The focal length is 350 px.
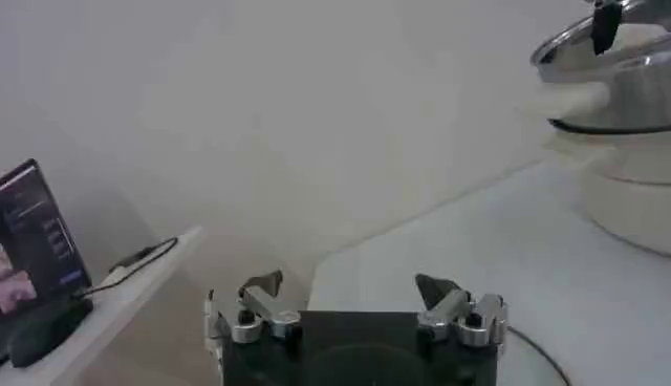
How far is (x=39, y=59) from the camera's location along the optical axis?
658 millimetres

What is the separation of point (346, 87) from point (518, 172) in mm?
356

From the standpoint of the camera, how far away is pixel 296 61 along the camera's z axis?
0.619 meters

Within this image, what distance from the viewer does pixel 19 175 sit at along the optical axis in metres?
0.624

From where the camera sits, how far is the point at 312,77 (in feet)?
2.056

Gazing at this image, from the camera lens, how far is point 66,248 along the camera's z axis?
0.616m

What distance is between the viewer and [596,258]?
0.390 meters

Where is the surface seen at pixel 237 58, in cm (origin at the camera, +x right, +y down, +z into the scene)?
(-17.4, -24.5, 62.6)

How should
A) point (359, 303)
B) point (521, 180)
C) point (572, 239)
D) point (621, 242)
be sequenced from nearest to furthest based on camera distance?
point (621, 242) < point (572, 239) < point (359, 303) < point (521, 180)

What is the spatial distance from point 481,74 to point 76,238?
931mm

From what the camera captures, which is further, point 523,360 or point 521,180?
point 521,180

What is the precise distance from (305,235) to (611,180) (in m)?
0.533

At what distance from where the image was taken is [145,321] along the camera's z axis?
0.874 metres

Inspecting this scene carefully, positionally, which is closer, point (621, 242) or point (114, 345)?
point (621, 242)

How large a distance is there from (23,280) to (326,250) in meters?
0.571

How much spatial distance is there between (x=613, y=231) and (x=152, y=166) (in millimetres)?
775

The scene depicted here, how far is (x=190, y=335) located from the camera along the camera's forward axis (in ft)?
2.884

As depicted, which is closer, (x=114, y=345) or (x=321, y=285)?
(x=321, y=285)

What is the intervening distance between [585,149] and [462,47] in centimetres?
31.9

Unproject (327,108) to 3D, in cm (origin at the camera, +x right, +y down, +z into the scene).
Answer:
(-1.0, -15.8, 64.4)

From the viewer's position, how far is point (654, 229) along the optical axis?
0.338 m

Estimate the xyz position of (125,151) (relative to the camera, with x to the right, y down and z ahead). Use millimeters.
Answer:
(-430, -86, 711)

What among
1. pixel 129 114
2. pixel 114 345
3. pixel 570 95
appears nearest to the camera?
pixel 570 95
